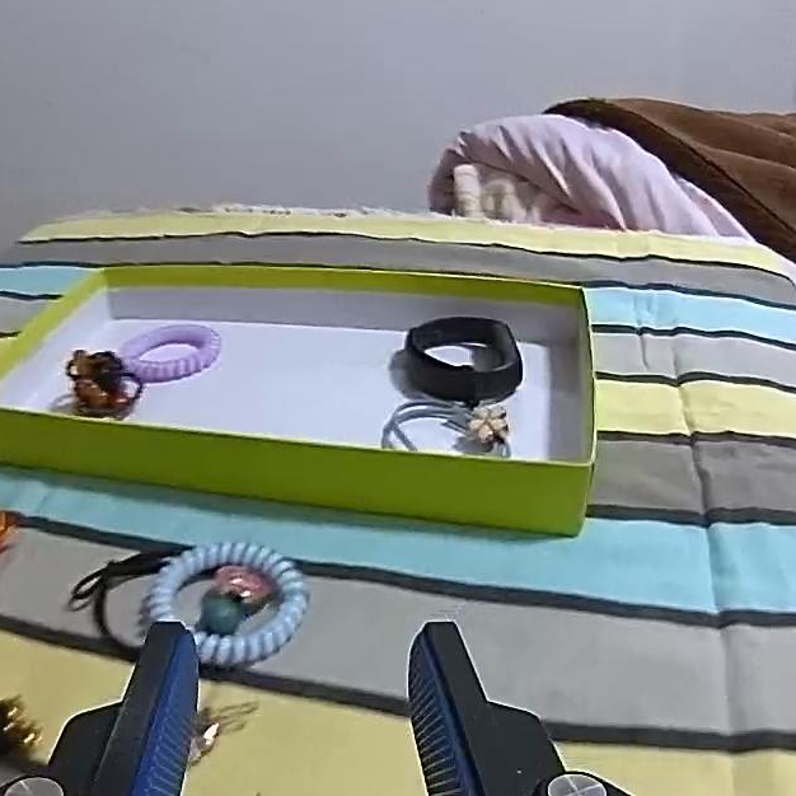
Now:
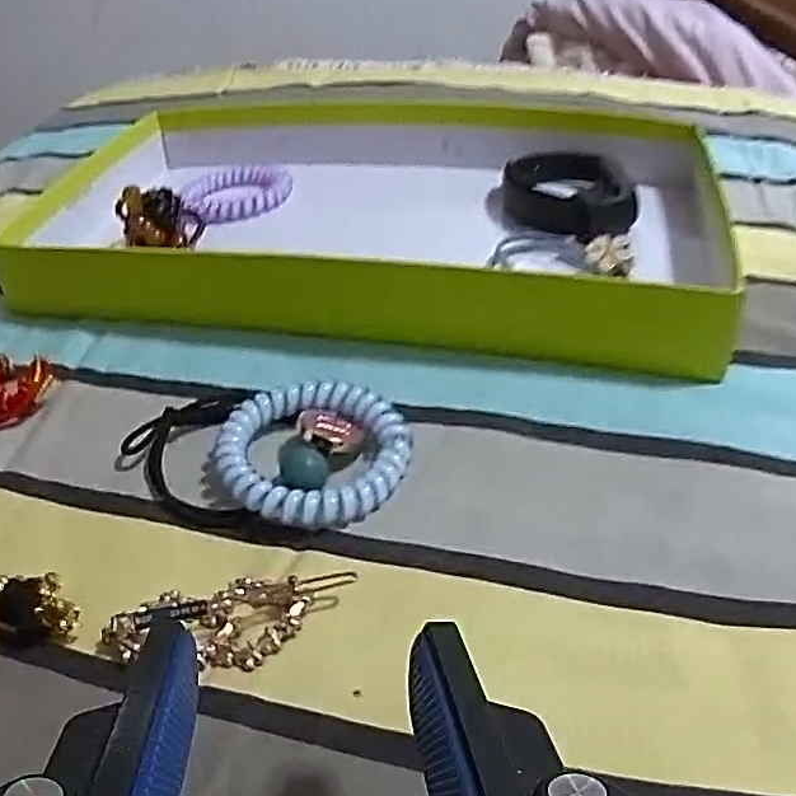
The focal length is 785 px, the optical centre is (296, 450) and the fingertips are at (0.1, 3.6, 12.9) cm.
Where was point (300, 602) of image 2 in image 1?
[215, 725]
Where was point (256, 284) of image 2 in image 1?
[185, 454]
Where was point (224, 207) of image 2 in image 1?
[161, 366]
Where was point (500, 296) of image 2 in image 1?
[388, 471]
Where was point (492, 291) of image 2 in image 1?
[381, 467]
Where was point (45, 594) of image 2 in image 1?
[13, 715]
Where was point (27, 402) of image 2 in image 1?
out of view
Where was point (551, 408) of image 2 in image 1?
[426, 563]
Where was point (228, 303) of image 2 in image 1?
[161, 467]
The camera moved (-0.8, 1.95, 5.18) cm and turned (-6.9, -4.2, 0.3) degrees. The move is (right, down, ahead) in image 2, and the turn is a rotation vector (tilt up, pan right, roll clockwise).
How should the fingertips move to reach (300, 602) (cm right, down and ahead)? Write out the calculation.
Match in image 1: (215, 725)
Lens distortion: too large to triangulate
Depth ≈ 18.6 cm
Right of the camera = (x - centre x) × depth / focal length = (300 - 296) × 18.6 / 785 = 0.1 cm
Down from the camera = (y - centre y) × depth / focal length = (602 - 450) × 18.6 / 785 = 3.6 cm
Offset = (right, down, depth) - fingertips = (0.1, 3.6, 18.6) - (0.1, 3.6, 12.9) = (0.0, 0.0, 5.7) cm
Would closing now pinch that exact spot? no
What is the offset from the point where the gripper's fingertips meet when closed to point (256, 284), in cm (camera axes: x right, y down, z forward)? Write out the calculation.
Match in image 1: (185, 454)
Lens distortion: small
With the camera's turn undone = (185, 454) rotated by (6.9, 4.2, -0.3) degrees = (243, 360)
Shift in y = 360 - 284 = 76 px
Pixels from centre = 360 - 450 = -90 px
Depth = (focal length × move down - pixels from centre × move ahead) / shift = (785 × 1.95 - (-90) × 5.18) / 76 = (1530.75 - (-466.2)) / 76 = 1996.95 / 76 = 26.3 cm
Right of the camera ≈ -1.4 cm
Down from the camera ≈ -5.7 cm
Offset = (right, down, depth) - fingertips = (-1.4, -5.7, 26.3) - (0.1, 3.6, 12.9) = (-1.5, -9.3, 13.4) cm
Would closing now pinch that exact spot? no
